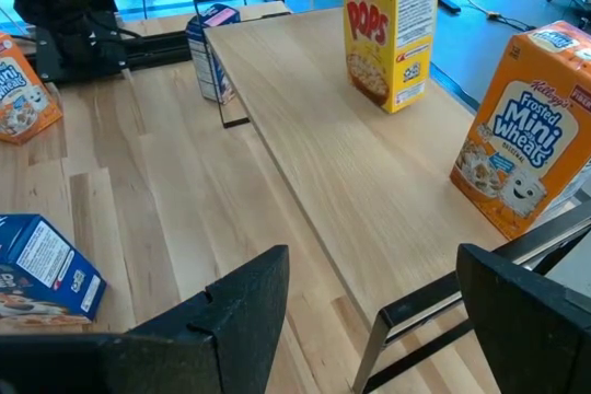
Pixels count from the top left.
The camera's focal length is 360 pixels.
If the orange box seen at [574, 94] were dragged vertically to the bottom of the photo, would the bottom-left quarter contain it? no
Would the orange box seen at [574, 94] be cut away before the middle if you cropped the photo bit by bit from its right side? yes
